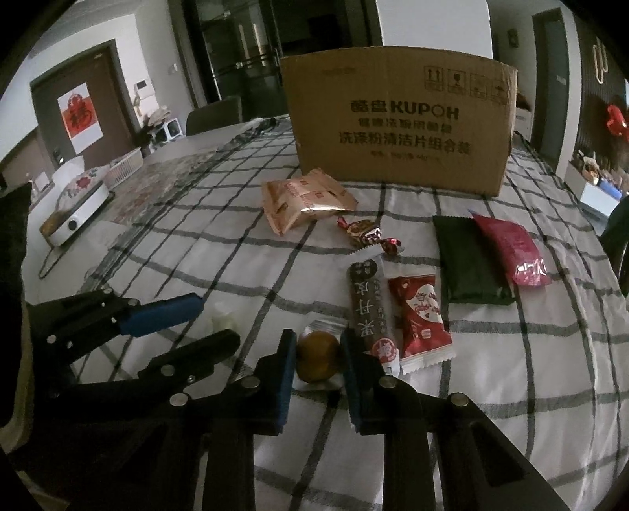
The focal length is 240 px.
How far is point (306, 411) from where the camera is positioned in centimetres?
10.9

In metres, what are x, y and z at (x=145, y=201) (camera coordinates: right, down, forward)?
(-0.339, -0.137, 0.373)

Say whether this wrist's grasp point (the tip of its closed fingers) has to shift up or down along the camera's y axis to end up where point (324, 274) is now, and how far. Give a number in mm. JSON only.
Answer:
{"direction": "up", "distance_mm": 34}

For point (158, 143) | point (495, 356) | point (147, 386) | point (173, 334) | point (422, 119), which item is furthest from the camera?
point (158, 143)

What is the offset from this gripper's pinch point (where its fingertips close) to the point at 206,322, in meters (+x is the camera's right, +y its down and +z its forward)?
(-0.081, 0.001, 0.028)

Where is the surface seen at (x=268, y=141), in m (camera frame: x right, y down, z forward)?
(-0.102, -0.265, 0.441)

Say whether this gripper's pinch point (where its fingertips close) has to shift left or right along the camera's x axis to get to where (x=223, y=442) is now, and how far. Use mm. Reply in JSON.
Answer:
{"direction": "left", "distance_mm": 26}

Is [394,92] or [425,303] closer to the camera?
[425,303]

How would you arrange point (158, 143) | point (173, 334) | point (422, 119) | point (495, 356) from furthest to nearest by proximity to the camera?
point (158, 143) > point (422, 119) > point (173, 334) > point (495, 356)

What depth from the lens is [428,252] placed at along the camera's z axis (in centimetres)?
17.1

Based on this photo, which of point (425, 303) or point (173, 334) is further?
point (173, 334)

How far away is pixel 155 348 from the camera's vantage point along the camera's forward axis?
0.146 m

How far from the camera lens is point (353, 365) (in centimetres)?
8.8

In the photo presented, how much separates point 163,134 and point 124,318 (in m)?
2.311

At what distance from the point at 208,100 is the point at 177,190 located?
186.2cm

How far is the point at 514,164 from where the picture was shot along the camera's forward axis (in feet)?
0.868

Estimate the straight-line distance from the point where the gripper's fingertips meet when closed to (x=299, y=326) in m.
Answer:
0.021

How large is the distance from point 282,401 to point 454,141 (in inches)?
9.54

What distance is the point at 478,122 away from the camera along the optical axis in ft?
0.505

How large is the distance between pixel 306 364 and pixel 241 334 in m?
0.055

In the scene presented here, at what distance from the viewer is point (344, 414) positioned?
0.105 meters

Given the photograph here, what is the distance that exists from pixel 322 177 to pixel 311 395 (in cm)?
18.8

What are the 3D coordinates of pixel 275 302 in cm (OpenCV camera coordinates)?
(-2.9, 2.2, 16.1)

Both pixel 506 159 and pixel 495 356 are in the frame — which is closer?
pixel 495 356

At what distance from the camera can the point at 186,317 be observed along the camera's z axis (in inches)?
5.47

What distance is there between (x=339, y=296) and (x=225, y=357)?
0.080 meters

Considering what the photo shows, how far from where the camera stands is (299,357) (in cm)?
11.8
